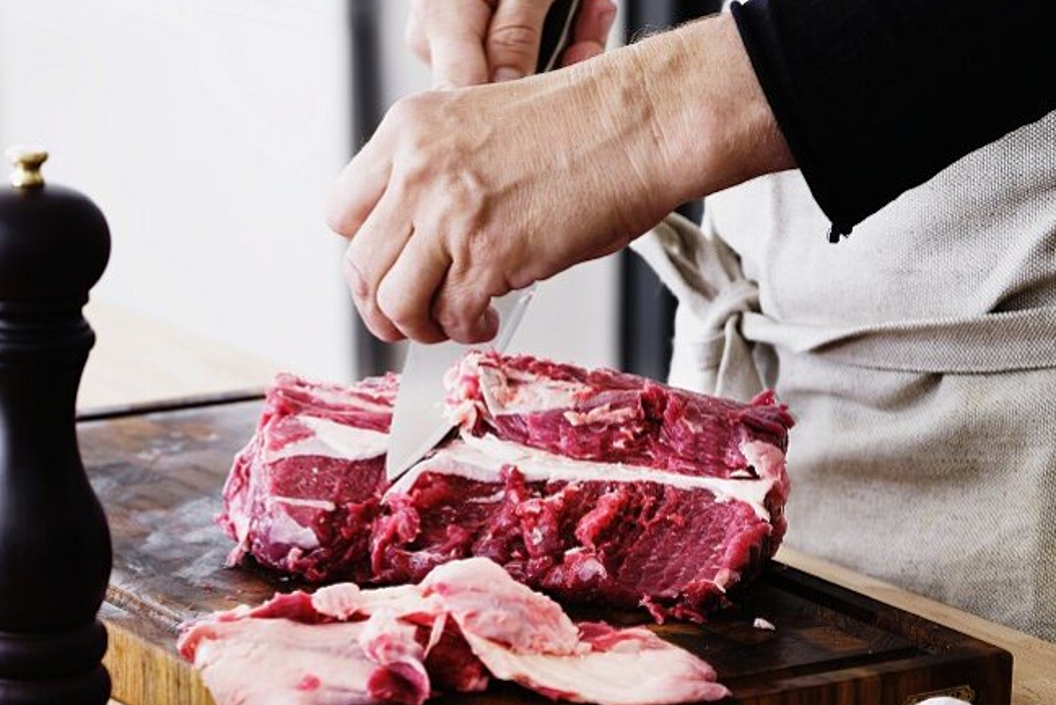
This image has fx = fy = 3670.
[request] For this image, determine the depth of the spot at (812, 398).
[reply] 5 ft.
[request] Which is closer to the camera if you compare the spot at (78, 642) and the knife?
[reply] The spot at (78, 642).
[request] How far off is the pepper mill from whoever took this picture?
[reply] 4 ft.
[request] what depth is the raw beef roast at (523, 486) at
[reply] 5 ft.
